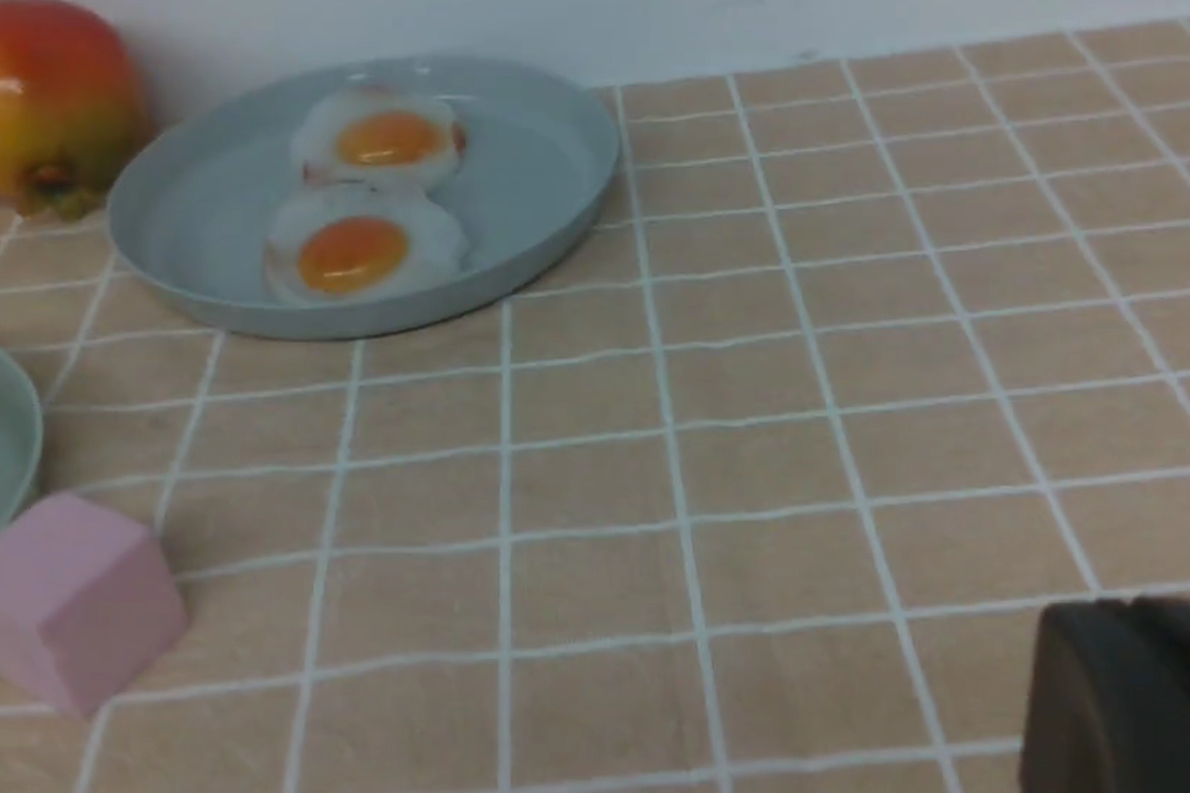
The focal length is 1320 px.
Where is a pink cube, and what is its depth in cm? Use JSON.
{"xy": [63, 593], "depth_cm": 30.3}
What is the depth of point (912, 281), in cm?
42.9
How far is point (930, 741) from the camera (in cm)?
29.1
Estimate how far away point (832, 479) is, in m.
0.359
